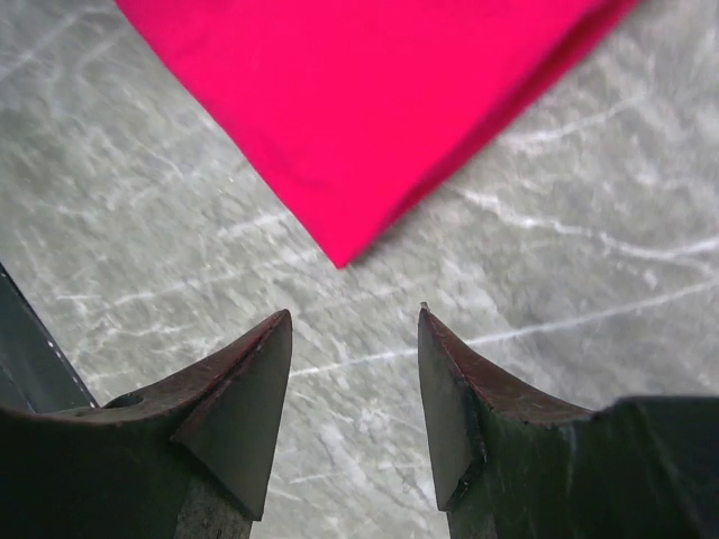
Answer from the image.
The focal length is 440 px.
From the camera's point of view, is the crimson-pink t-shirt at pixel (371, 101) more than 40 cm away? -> no
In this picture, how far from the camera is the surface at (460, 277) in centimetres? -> around 25.4 cm
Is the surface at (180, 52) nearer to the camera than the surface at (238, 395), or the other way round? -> the surface at (238, 395)
